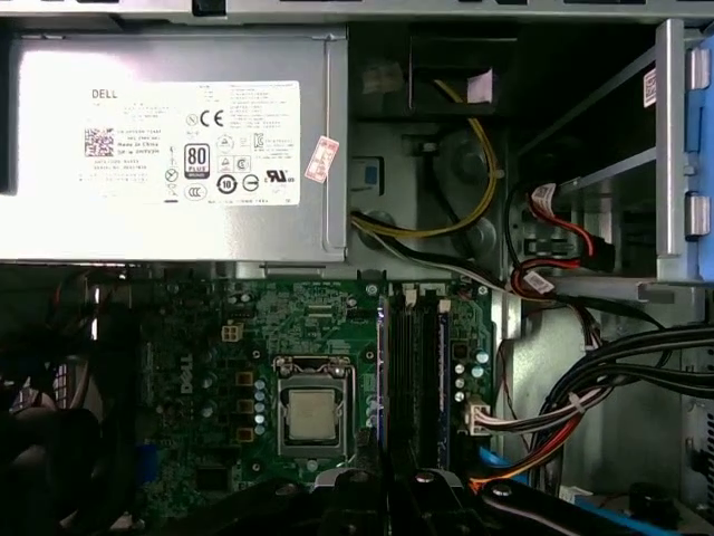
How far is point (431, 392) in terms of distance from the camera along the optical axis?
0.282m

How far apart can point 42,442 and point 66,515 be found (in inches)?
1.62

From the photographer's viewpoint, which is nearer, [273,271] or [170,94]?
[170,94]

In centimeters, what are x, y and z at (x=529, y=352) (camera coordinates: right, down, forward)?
(12.0, 5.5, 30.7)

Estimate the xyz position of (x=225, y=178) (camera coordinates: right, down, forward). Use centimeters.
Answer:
(-4.5, -3.2, 15.0)

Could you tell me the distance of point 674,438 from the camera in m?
0.308

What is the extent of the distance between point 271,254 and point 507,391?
0.207 m

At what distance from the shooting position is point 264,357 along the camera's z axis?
291mm

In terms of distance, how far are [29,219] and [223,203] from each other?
6.8cm

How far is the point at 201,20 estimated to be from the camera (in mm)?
144

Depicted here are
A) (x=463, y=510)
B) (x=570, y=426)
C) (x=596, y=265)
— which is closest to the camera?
(x=463, y=510)

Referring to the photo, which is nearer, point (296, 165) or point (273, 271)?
point (296, 165)

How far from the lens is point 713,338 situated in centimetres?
20.1

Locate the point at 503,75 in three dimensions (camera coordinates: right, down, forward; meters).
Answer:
(0.051, -0.069, 0.153)

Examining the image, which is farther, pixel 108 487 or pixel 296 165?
pixel 108 487

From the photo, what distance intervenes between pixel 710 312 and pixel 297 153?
0.265 m

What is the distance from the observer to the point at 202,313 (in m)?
0.292

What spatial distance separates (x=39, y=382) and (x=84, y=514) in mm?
74

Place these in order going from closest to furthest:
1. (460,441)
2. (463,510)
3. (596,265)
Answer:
(463,510)
(596,265)
(460,441)

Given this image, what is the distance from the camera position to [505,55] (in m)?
0.150

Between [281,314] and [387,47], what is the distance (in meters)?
0.179

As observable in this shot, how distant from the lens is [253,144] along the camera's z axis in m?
0.150

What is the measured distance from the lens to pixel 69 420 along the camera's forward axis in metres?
0.193
